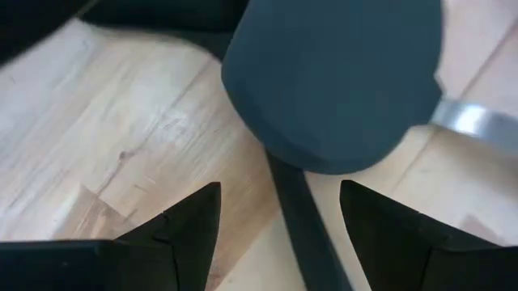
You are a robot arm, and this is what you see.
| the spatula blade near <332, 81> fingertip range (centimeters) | 5.3 |
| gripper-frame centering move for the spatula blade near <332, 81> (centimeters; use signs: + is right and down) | 2.1, -4.4 |
